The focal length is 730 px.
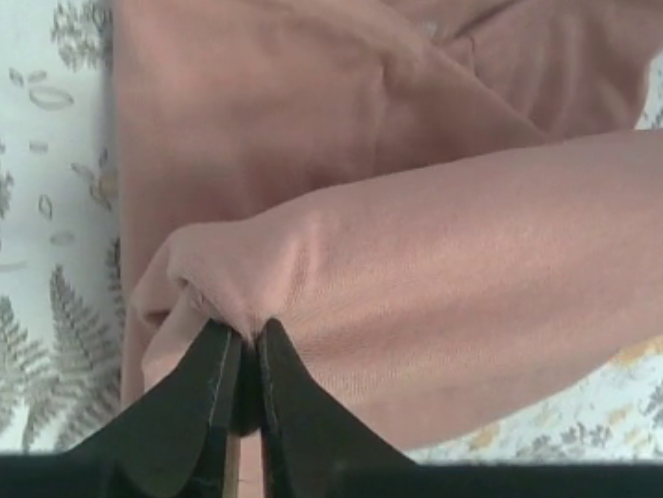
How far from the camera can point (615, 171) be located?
0.622 ft

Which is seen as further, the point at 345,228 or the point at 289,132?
the point at 289,132

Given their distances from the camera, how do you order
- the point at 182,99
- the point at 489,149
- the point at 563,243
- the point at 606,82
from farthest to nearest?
the point at 606,82 > the point at 489,149 > the point at 182,99 > the point at 563,243

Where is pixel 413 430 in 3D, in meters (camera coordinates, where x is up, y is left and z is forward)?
(-0.044, -0.020, 0.181)

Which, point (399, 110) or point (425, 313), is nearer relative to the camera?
point (425, 313)

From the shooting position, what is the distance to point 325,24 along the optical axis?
20.2 cm

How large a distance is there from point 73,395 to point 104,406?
0.046 feet

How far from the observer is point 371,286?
0.146 meters

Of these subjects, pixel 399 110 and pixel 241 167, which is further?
pixel 399 110

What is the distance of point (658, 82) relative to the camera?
32.2 cm

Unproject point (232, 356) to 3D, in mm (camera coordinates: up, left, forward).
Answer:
(-17, 16, 116)

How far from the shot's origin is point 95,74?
0.601ft

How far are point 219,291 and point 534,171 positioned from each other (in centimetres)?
8.8

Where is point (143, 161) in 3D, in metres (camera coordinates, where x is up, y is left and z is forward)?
(0.024, 0.051, 0.194)

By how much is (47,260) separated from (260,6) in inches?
3.69

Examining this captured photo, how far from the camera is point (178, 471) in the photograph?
71 mm

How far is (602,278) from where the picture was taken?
7.07 inches

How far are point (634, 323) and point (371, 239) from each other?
84 millimetres

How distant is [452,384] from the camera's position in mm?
169

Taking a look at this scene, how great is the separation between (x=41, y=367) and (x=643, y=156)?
0.186 m

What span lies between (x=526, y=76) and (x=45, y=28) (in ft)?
0.538

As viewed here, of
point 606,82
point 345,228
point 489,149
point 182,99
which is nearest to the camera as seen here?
point 345,228

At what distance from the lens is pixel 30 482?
0.032 metres
